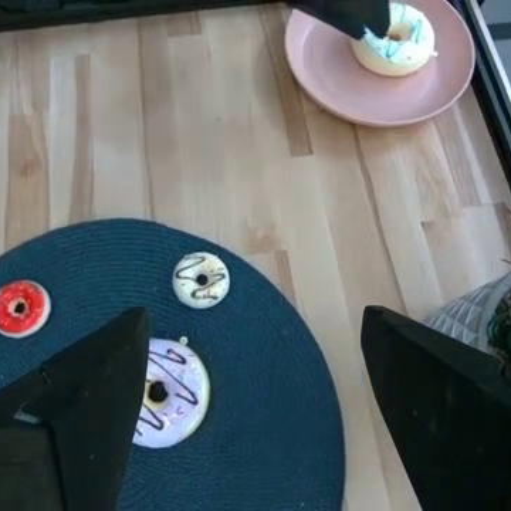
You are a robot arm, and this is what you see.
Using column numbers that increase to the right, is the column of the white donut seen at (x=200, y=270) the smaller number compared with the small cream donut seen at (x=392, y=56)?
(A) yes
(B) no
Answer:
(A)
After mirroring the image horizontally, which of the two has the larger x coordinate, the small cream donut seen at (x=392, y=56) or the white donut seen at (x=200, y=270)?
(A) the small cream donut
(B) the white donut
Answer:
(B)
